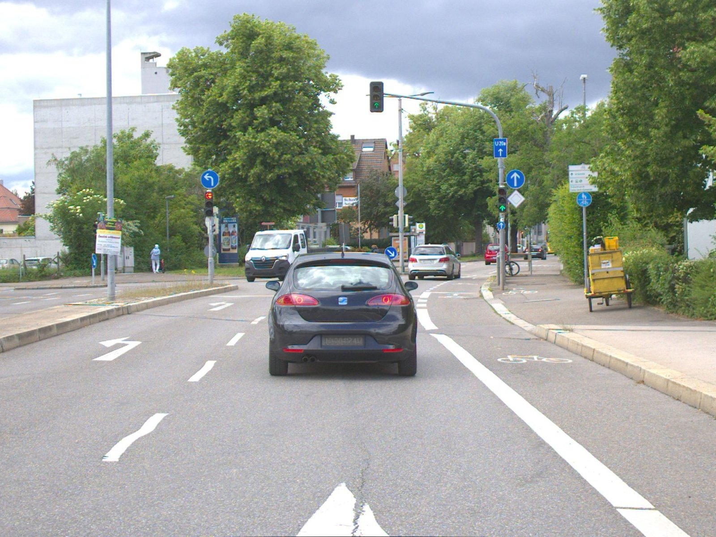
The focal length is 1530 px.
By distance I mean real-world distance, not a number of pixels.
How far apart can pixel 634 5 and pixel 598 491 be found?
19669 millimetres

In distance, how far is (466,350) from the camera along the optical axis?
75.5ft

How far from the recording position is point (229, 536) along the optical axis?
827cm

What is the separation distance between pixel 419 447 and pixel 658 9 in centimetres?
1688

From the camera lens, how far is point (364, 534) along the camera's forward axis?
8.35 m

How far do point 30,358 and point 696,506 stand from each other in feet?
41.9

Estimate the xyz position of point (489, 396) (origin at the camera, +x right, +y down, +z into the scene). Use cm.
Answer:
(136, 132, 1594)

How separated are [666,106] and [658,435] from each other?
17.4m

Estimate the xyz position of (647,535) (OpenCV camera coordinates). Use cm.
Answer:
(158, 144, 836)

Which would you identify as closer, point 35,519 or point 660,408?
point 35,519

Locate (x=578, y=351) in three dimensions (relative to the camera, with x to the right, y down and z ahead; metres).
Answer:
(3.23, 1.21, 22.51)

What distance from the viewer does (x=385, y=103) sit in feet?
161

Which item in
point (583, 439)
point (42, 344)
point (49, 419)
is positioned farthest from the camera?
point (42, 344)

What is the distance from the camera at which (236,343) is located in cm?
2420

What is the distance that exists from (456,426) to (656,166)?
15.7m

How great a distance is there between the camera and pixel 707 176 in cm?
2706

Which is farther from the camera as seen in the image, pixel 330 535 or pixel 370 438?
pixel 370 438

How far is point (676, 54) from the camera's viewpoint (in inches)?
1081

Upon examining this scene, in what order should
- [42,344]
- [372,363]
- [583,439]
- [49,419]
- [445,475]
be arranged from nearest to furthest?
[445,475], [583,439], [49,419], [372,363], [42,344]

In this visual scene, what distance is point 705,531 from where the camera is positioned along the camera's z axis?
339 inches

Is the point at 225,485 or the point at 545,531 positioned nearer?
the point at 545,531

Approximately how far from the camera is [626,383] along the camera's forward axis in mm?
17547

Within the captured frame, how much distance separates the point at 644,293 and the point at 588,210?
529 inches
